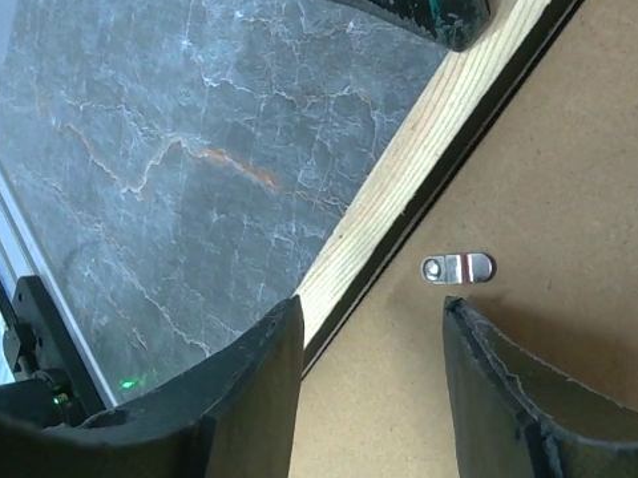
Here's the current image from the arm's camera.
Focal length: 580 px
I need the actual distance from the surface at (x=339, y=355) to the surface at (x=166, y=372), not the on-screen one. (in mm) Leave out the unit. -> 128
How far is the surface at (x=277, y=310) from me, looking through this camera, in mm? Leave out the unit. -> 133
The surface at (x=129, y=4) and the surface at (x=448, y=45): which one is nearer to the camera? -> surface at (x=448, y=45)
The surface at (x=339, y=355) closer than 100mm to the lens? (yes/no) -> No
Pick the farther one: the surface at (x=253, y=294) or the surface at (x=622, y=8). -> surface at (x=253, y=294)
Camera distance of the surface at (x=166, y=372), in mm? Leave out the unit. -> 281
